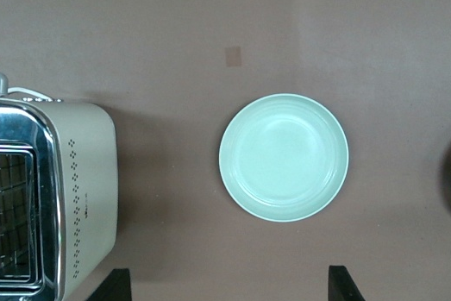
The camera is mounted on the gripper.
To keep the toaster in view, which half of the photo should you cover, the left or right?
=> Right.
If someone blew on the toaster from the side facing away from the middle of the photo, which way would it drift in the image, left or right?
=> Right.
